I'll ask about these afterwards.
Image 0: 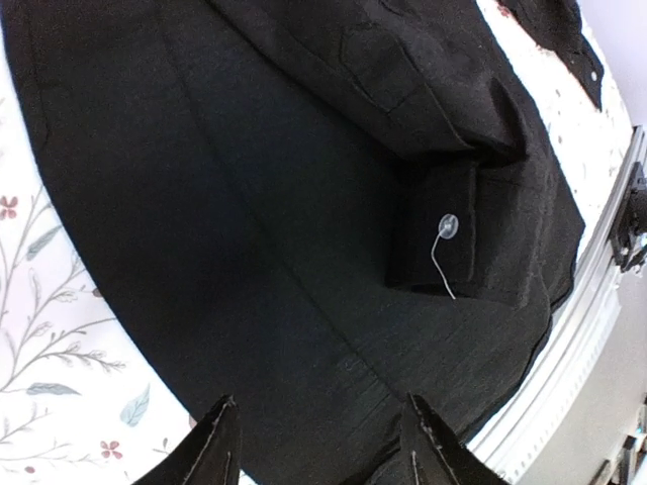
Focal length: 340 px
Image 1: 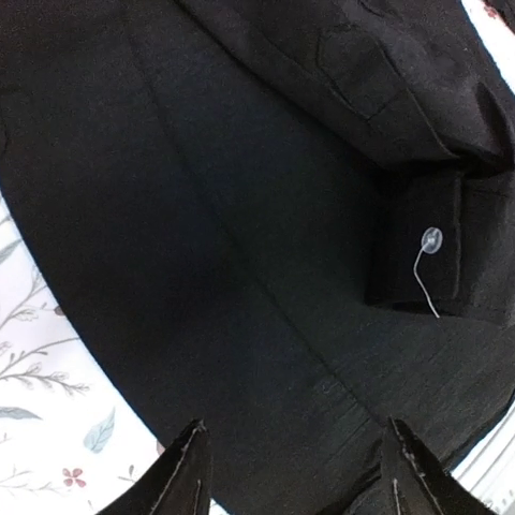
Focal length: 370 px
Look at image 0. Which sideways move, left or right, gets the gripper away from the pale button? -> left
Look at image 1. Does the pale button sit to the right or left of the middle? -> right
